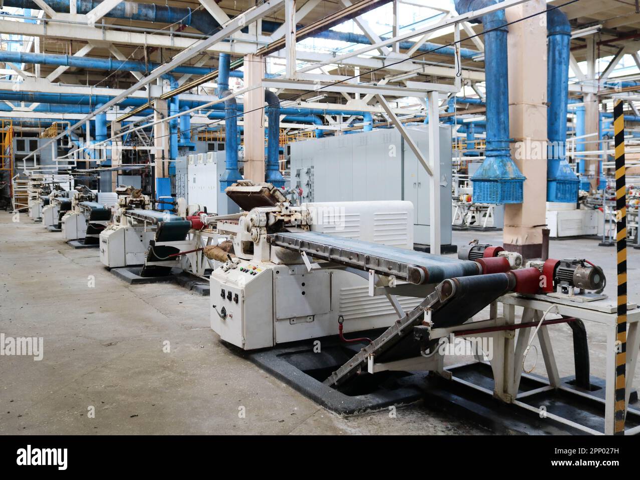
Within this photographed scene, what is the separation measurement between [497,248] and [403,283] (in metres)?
0.62

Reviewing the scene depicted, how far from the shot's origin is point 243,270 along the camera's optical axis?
4.55 meters

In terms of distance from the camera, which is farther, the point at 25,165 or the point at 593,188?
the point at 25,165

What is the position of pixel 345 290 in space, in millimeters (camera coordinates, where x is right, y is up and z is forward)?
(211, -416, 4626)

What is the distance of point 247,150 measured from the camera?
9698 mm

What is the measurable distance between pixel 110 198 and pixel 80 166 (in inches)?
289

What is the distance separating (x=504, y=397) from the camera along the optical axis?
131 inches

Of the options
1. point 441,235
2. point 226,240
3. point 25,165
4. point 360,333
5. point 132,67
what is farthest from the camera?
point 25,165

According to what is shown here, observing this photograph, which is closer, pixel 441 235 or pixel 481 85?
pixel 441 235

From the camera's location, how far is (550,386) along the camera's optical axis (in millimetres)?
3535

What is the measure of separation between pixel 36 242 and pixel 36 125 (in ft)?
44.5

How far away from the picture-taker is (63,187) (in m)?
17.4

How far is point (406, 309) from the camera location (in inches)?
190

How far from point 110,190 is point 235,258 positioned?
16078mm

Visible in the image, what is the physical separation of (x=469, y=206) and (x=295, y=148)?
507 cm

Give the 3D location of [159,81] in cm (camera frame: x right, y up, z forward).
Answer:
(-359, 357, 1257)

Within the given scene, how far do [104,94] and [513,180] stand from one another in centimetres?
1124

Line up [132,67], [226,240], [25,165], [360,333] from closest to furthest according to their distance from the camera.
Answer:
[360,333], [226,240], [132,67], [25,165]

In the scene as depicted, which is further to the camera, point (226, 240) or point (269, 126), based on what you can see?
point (269, 126)

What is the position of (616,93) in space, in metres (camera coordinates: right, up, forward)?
(6.45, 3.19, 12.24)

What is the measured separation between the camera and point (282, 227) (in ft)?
15.1

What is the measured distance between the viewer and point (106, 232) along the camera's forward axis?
9041 mm

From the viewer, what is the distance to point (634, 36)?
11.6 metres
